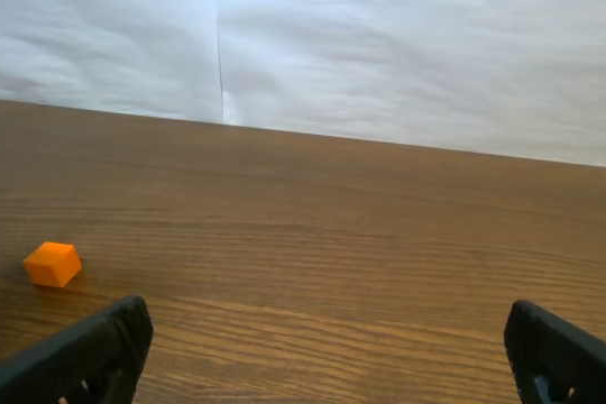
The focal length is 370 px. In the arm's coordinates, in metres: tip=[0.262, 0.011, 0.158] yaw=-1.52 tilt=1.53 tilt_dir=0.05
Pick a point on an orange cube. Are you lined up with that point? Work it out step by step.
Orange cube: pixel (52, 266)
Going straight down, the gripper lands: below the picture
Gap right in the picture ≈ -0.222 m
Gap up in the picture ≈ 0.159 m
Picture right, in the arm's axes = (cos(yaw), sin(yaw)) = (cos(-1.52), sin(-1.52)) = (0.051, -0.999)
Picture up, in the arm's axes = (-sin(yaw), cos(yaw)) = (0.999, 0.051)
Move = gap right × picture right + gap up × picture up = -0.222 × (0.051, -0.999) + 0.159 × (0.999, 0.051) = (0.148, 0.230) m
Target = tip + move = (0.262, 0.011) + (0.148, 0.230) = (0.410, 0.241) m
Length of the move = √(0.148² + 0.230²) = 0.274 m
Lined up (within 0.02 m)? 0.274 ≥ 0.02, so no
